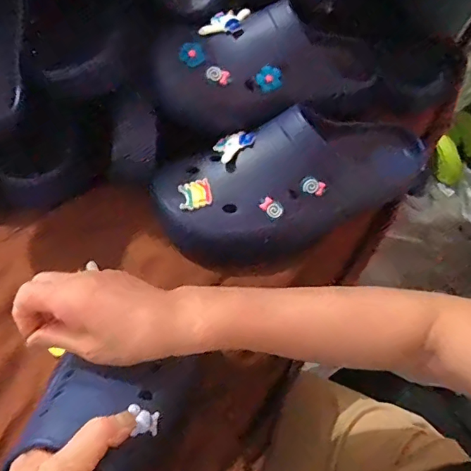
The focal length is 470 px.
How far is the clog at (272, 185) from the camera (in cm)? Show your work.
Edges: (169, 237), (406, 129)
Physical span ≈ 25.2 cm
Span in pixels = √((406 - 169)² + (237 - 129)²) = 260 px
Depth = focal length · physical span / span in pixels = 470 · 25.2 / 260 = 45.6 cm
